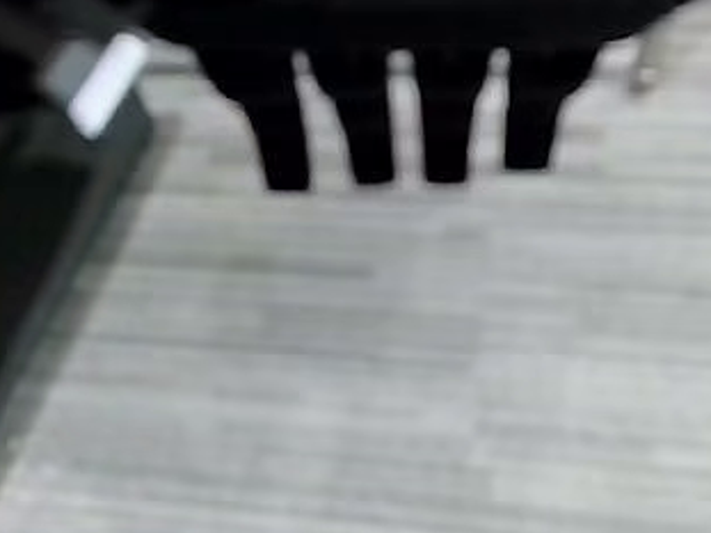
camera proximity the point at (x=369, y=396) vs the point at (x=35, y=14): the point at (x=35, y=14)
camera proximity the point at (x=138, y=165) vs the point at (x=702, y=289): the point at (x=702, y=289)
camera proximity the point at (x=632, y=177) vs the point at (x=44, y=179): the point at (x=44, y=179)
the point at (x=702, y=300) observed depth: 66.5 cm
